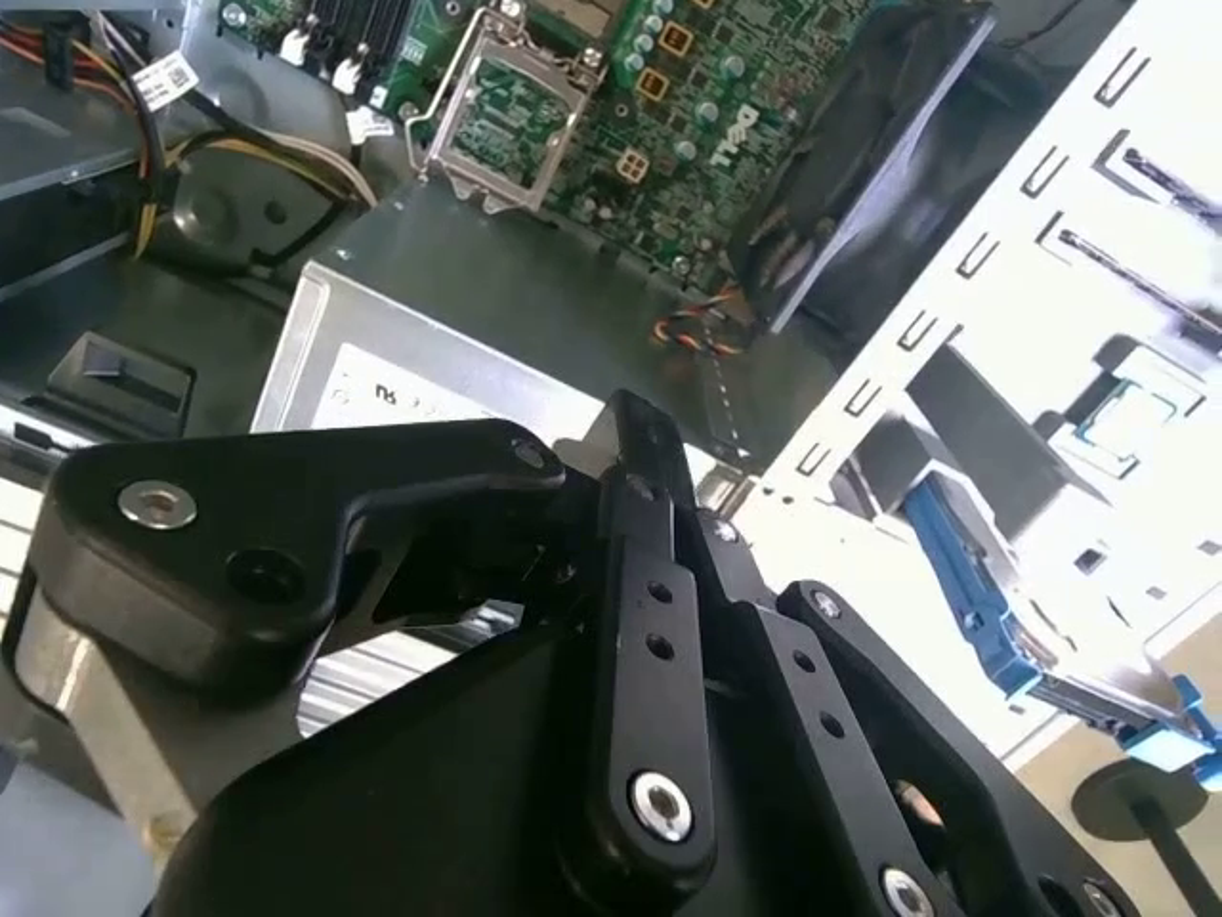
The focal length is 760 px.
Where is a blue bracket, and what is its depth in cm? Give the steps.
Position in the image: (978, 602)
Edges: (947, 599), (990, 578)
Apparent size = √((990 − 947)² + (599 − 578)²) = 48 px
Physical size ≈ 1.9 cm
Depth = focal length × physical size ÷ apparent size = 760 × 1.9 ÷ 48 = 30.1 cm
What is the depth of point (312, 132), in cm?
32.5
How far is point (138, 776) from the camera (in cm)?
6.3
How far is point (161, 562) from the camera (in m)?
0.065
